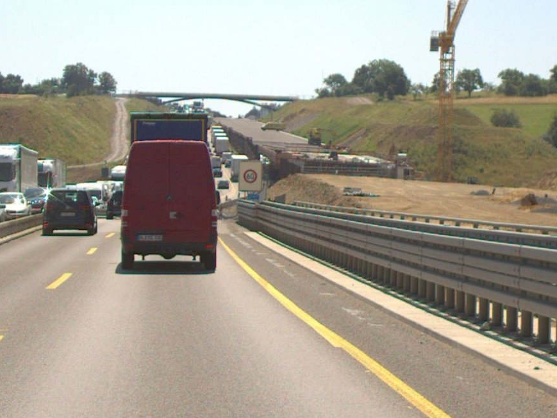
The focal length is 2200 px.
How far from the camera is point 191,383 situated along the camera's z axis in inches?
710

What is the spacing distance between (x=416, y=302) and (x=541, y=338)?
285 inches

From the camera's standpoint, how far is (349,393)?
1726cm

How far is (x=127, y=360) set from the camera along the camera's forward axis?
20422mm

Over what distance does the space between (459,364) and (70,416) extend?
5.93m

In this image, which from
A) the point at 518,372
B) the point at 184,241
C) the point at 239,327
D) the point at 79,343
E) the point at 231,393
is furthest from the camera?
the point at 184,241

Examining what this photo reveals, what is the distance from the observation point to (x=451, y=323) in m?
25.7

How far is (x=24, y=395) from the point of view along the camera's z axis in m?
16.8

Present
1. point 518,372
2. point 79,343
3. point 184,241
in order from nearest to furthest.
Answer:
1. point 518,372
2. point 79,343
3. point 184,241

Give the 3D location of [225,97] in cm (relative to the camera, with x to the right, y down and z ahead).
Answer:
(-177, -367, 7270)

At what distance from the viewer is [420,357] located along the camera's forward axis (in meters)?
21.3

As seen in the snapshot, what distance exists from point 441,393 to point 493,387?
2.33 ft

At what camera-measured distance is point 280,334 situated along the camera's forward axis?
2440 cm

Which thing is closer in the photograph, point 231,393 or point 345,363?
point 231,393

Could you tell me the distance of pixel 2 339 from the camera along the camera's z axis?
23145mm

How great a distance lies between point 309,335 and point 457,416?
29.5 ft

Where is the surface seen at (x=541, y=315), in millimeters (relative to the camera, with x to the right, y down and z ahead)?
(2784, 1123, 23354)

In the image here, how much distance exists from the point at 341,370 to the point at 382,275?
19290mm

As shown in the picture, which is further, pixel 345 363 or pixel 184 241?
pixel 184 241

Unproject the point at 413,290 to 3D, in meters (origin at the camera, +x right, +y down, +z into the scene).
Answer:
(2.09, 1.25, 34.06)

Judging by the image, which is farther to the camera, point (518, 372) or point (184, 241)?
point (184, 241)

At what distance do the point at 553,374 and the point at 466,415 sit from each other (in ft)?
9.96

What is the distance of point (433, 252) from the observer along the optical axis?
102 ft
